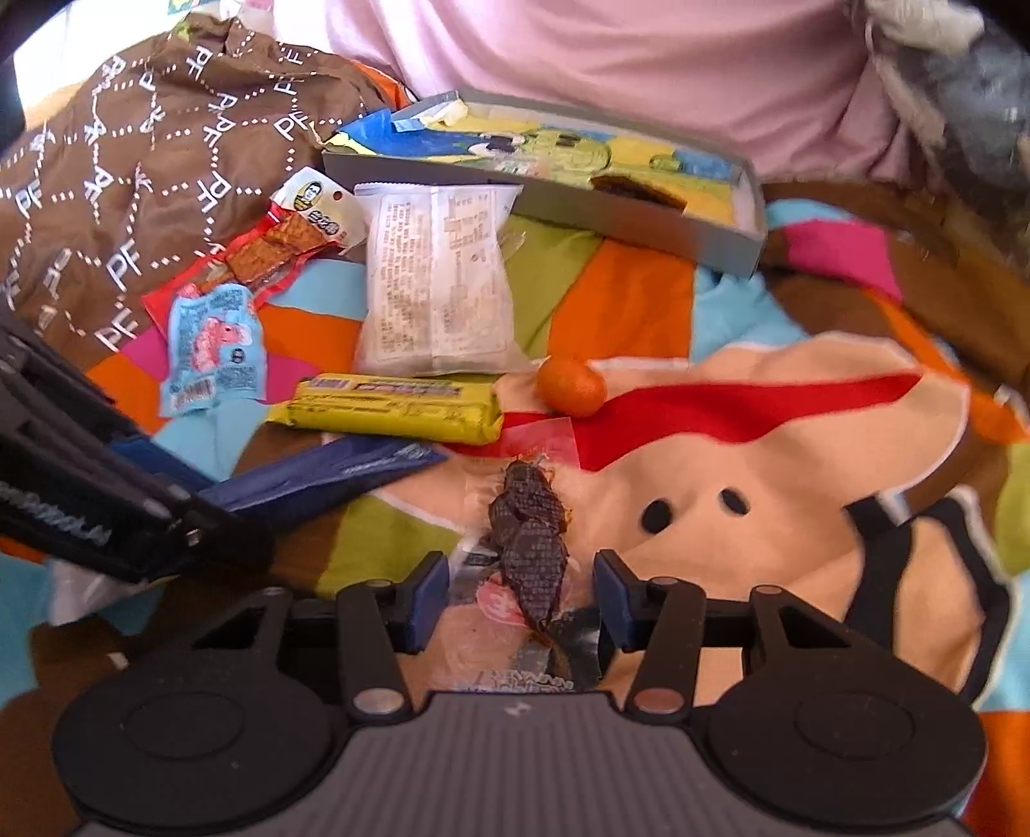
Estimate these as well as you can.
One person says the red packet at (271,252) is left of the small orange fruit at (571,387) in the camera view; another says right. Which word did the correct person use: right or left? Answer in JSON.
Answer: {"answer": "left"}
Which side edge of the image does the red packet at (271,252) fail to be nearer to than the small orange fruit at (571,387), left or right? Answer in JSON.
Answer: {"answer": "right"}
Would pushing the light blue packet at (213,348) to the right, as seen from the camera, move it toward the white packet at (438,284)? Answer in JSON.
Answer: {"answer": "yes"}
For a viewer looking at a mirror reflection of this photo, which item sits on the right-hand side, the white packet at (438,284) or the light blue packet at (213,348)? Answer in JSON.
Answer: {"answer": "the light blue packet"}
